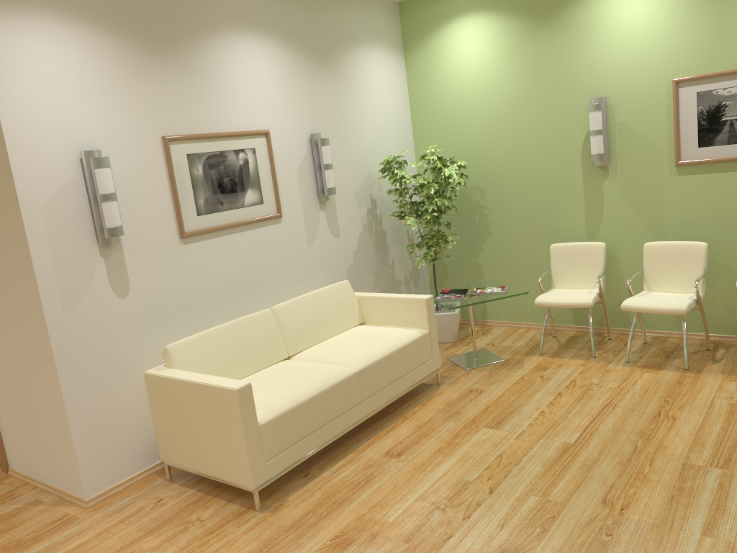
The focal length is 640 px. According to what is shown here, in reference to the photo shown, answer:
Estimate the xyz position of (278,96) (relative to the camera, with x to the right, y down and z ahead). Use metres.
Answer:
(-0.73, -1.45, 5.13)

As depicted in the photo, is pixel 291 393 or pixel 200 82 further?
pixel 200 82

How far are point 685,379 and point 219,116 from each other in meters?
3.91

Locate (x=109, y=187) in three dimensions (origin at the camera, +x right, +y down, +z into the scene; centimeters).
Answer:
(-155, -53, 383)

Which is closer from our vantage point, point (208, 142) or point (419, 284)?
point (208, 142)

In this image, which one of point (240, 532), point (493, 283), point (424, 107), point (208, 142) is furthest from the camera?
point (424, 107)

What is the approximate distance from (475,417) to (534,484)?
3.21ft

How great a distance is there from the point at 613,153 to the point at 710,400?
90.3 inches

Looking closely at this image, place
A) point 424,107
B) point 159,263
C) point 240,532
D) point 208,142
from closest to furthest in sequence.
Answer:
point 240,532 → point 159,263 → point 208,142 → point 424,107

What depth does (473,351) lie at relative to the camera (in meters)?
5.64

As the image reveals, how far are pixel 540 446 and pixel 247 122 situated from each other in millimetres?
3124

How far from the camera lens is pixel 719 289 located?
5.28 metres

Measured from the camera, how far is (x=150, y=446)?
4.24 meters

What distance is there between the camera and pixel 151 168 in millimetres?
4218

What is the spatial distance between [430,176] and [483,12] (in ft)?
5.40

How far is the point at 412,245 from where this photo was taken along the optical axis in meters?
6.26

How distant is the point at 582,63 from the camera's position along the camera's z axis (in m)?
5.52

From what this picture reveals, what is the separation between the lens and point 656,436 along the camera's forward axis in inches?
153

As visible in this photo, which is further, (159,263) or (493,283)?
(493,283)

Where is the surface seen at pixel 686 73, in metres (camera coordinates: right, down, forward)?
(2.53, -1.62, 5.07)

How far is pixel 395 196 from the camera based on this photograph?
6.46 m

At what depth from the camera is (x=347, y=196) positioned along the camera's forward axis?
5.85 m

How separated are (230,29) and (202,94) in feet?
1.94
